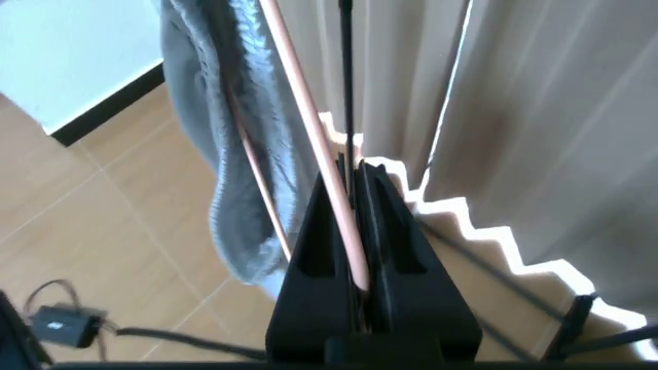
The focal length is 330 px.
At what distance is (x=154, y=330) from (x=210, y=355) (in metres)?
0.22

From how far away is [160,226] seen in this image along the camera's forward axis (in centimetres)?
129.2

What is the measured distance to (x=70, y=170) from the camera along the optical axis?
1.50m

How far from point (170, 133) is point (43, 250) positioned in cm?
67.7

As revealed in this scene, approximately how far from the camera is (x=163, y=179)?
140.9cm

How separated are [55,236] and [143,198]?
1.204 ft

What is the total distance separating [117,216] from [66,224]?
21.9 centimetres

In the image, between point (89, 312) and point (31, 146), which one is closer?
point (89, 312)

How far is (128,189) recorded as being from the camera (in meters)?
1.40

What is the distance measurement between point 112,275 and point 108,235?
0.579ft

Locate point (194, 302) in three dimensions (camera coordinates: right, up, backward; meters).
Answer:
(-0.446, -0.395, -1.120)

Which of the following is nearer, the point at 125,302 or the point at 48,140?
the point at 125,302

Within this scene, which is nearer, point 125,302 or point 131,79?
point 125,302

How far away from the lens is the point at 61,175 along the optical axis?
1.48m

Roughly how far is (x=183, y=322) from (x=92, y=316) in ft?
1.06

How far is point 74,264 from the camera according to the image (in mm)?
1247

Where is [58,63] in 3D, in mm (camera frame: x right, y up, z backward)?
(-1167, 532, -1428)

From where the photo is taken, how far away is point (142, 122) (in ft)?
5.24

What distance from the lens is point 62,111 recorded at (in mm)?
1537

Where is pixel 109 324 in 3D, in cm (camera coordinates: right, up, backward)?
(-73.6, -46.8, -111.4)

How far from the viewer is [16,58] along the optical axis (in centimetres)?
132.6
